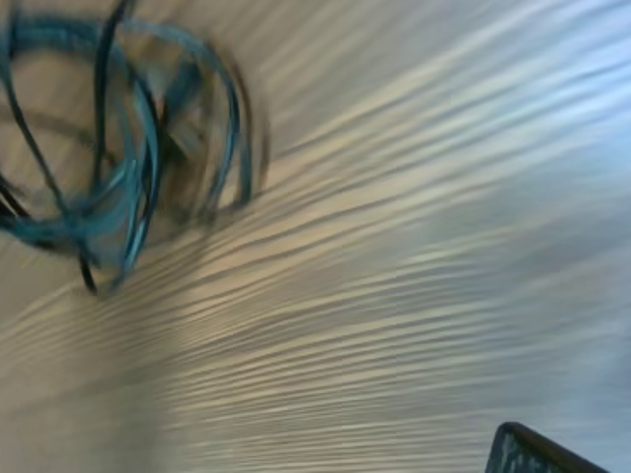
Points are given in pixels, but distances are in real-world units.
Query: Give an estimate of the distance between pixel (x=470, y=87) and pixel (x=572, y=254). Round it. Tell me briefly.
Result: That's roughly 0.07 m.
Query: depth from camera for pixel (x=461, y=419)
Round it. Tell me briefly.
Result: The camera is 0.23 m from pixel (x=461, y=419).
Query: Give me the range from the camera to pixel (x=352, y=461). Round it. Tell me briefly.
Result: Estimated at 0.26 m.
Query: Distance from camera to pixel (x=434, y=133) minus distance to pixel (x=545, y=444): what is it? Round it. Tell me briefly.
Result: by 0.13 m
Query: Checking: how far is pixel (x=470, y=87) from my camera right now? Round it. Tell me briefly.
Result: I'd estimate 0.21 m.
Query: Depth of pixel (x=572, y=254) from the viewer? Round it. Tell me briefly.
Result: About 0.20 m.
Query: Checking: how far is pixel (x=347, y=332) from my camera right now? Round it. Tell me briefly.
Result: Looks like 0.26 m.
